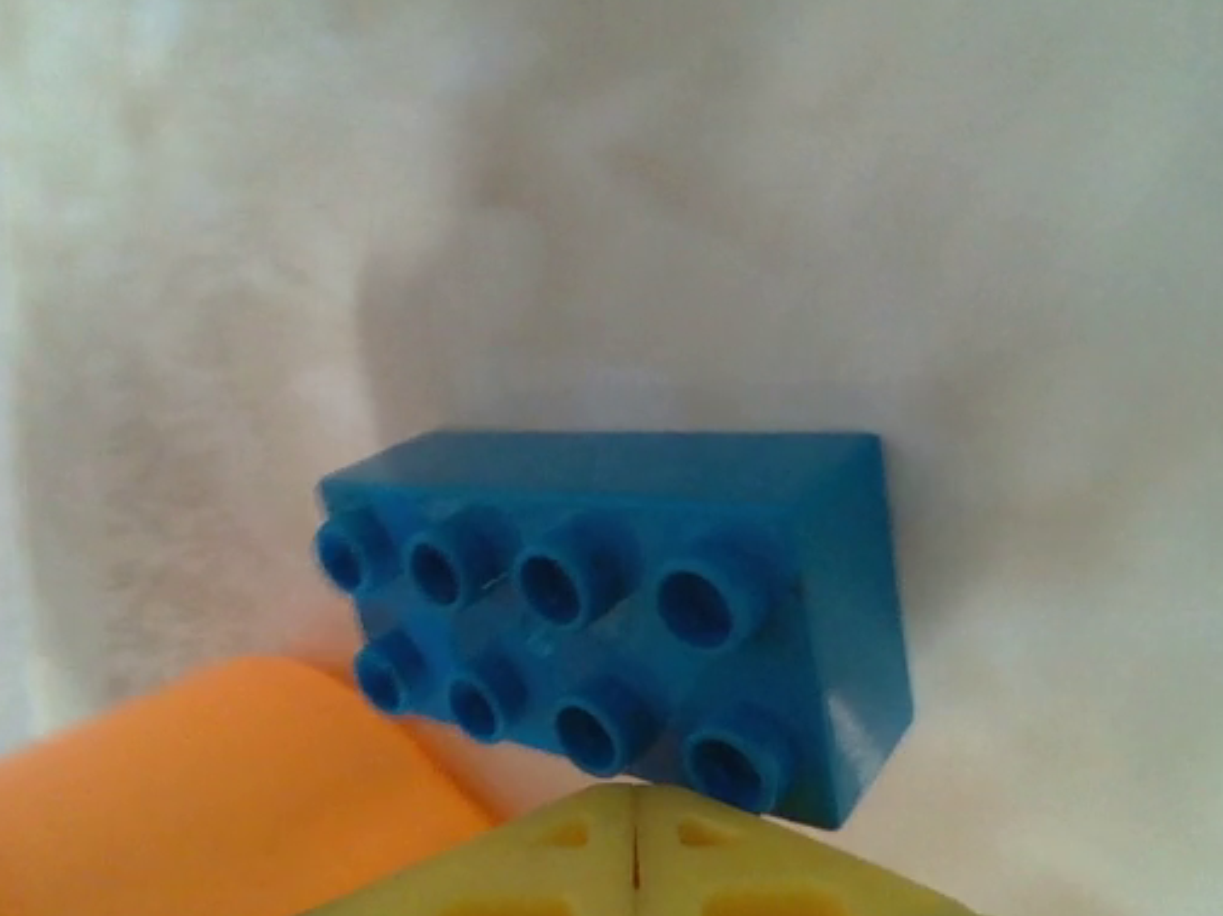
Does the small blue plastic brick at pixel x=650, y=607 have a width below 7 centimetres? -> Yes
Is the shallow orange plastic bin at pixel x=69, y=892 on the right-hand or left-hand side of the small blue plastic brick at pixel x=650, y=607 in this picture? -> Left
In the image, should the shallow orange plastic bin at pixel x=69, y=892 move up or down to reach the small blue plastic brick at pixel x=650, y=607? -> Up
